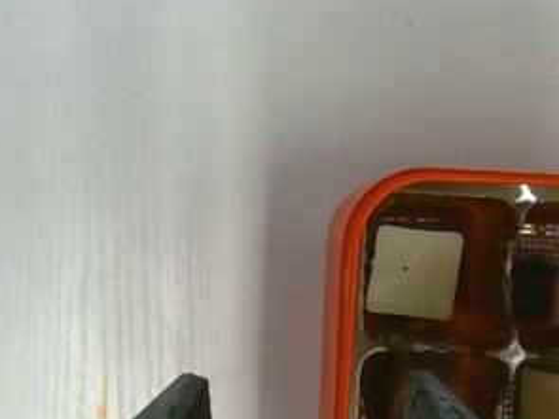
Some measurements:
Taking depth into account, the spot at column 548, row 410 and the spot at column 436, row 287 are 2.0 inches apart.
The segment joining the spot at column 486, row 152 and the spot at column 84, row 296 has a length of 5.4 inches.
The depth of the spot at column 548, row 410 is 9.4 inches.
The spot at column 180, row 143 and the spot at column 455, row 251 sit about 3.7 inches from each other.
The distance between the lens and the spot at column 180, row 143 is 10.5 inches.
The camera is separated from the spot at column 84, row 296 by 10.4 inches.
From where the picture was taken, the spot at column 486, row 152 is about 10.6 inches away.
